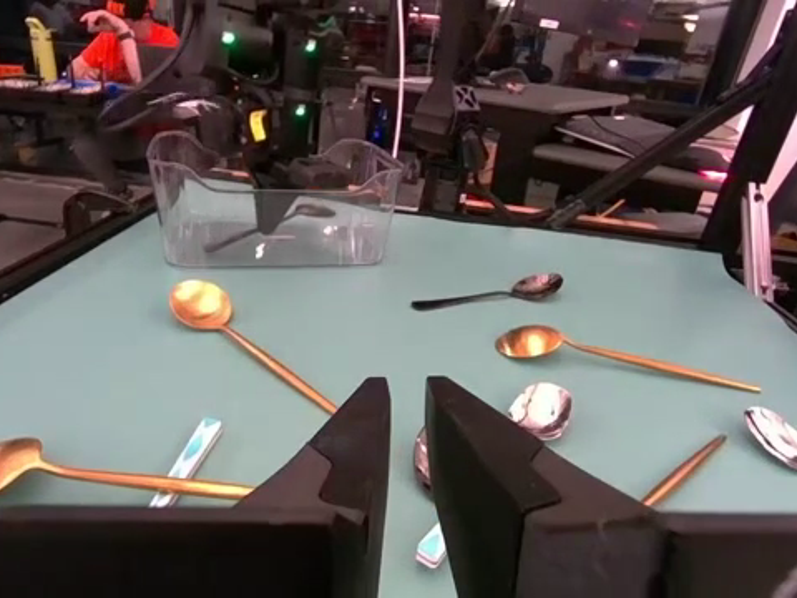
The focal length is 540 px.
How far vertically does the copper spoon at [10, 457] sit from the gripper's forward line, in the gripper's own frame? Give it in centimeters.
down by 11.5
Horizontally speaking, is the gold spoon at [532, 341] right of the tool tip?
yes
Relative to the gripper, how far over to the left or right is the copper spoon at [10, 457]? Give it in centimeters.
left by 19.0
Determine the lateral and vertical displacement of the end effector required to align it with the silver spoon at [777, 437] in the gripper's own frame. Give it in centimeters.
right by 28.1 and down by 15.6
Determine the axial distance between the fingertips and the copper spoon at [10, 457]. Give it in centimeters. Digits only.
13.7
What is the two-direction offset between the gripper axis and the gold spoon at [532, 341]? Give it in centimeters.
right by 13.8 and down by 12.8
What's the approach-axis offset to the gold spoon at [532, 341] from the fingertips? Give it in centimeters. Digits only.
31.7
